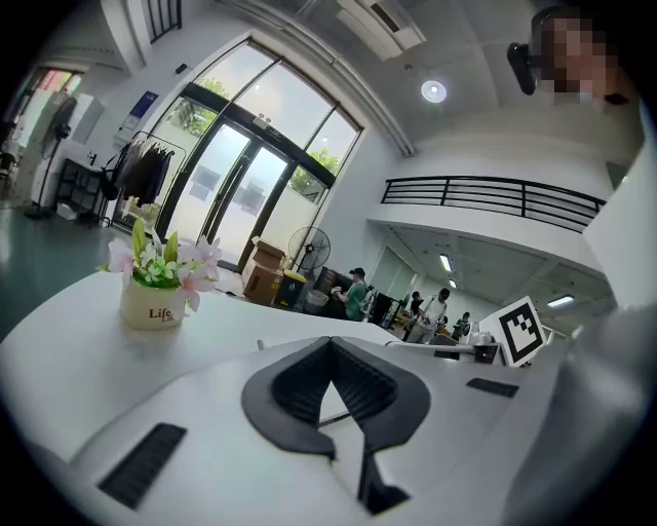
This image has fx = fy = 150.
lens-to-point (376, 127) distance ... 10.1 ft
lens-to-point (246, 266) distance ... 7.7 ft
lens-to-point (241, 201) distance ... 7.7 ft
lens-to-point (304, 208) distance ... 9.9 ft
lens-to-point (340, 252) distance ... 11.2 ft
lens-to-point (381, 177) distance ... 11.6 ft
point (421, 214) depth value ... 8.6 ft
